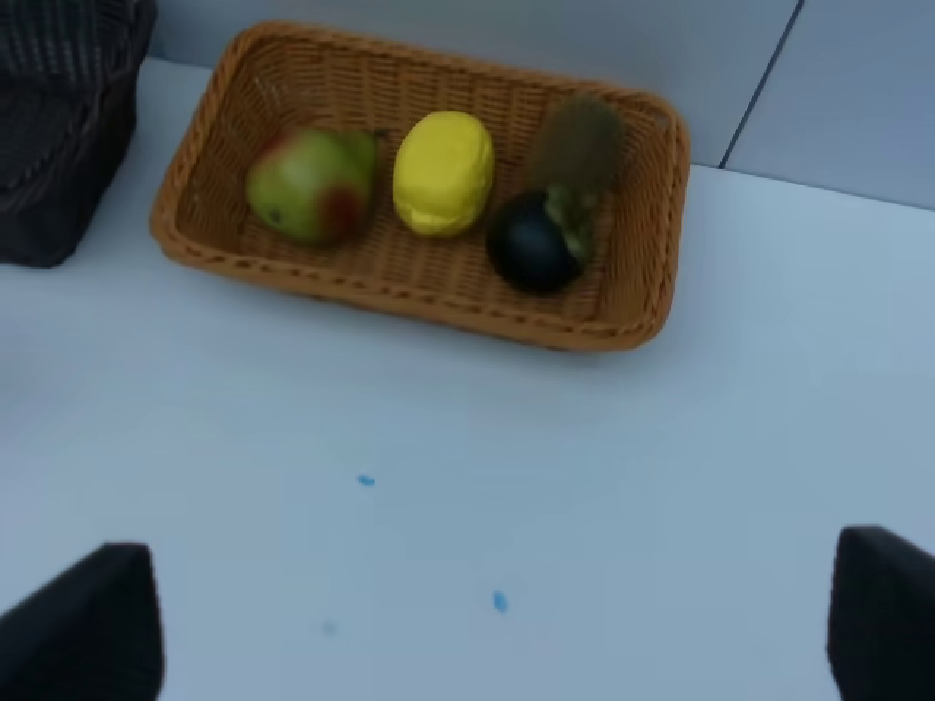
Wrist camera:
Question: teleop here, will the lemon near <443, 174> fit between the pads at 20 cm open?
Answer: yes

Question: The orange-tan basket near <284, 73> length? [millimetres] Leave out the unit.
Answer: 306

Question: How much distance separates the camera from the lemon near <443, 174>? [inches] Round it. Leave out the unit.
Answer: 22

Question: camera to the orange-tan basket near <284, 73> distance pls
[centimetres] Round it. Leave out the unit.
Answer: 61

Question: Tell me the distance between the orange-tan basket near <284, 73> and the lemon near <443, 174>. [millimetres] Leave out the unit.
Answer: 148

